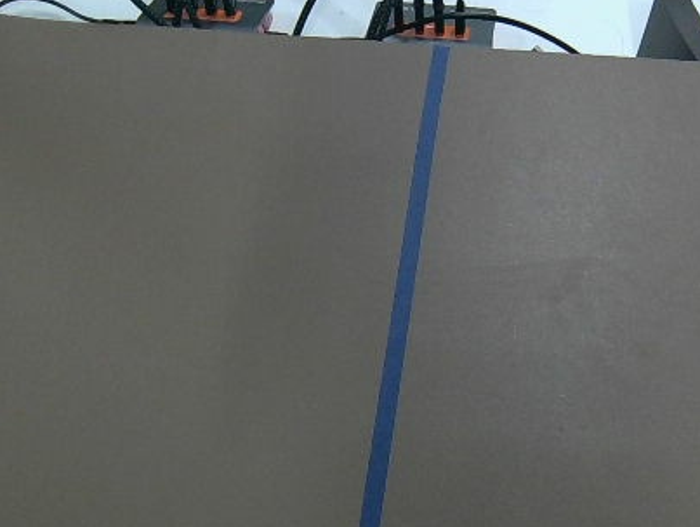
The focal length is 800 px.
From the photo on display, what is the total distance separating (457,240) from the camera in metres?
0.448

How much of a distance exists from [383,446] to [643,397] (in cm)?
13.6

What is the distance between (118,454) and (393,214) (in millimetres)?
195

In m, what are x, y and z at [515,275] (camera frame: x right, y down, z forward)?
(0.090, 0.007, 0.435)

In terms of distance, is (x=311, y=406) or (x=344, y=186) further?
(x=344, y=186)

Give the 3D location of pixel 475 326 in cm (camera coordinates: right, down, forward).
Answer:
(6.7, 3.3, 42.4)

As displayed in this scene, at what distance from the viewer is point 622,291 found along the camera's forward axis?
42.3cm

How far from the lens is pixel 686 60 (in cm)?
52.4

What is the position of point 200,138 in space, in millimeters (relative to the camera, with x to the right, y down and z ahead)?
(-89, -74, 496)

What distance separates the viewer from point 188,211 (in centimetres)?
47.5

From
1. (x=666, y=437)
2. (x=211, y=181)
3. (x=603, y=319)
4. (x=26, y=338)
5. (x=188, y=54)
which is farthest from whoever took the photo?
(x=188, y=54)

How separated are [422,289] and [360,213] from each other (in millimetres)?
60

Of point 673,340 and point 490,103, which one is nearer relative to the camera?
point 673,340

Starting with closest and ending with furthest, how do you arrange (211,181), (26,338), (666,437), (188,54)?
(666,437) < (26,338) < (211,181) < (188,54)

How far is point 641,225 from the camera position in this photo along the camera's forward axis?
0.439 meters

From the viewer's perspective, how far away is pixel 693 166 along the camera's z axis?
1.482ft

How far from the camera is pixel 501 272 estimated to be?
43.7cm

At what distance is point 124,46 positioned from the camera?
0.533 meters

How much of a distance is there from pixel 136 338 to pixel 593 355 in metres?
0.245

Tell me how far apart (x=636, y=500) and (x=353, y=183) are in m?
0.233

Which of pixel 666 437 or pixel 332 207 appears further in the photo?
pixel 332 207

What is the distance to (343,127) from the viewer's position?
48.9 centimetres

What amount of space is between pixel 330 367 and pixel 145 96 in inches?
8.46
